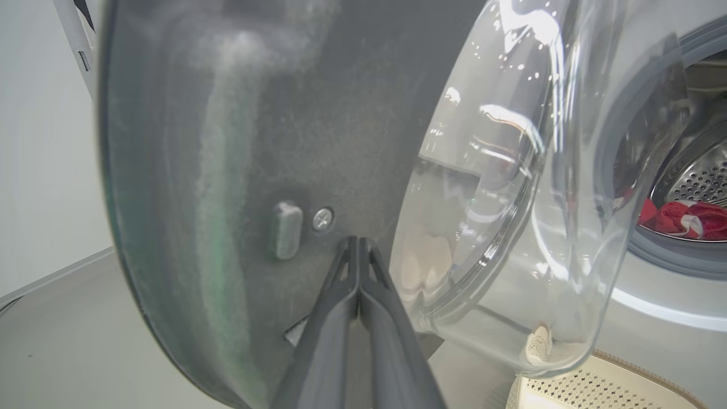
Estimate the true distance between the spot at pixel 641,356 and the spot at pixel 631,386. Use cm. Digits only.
5.4

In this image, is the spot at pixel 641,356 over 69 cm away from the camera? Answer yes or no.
No

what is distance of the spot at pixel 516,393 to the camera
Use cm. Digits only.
43.6

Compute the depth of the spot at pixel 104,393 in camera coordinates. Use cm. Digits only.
40.6

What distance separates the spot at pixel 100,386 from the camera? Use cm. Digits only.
41.5

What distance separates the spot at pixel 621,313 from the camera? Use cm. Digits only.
41.2

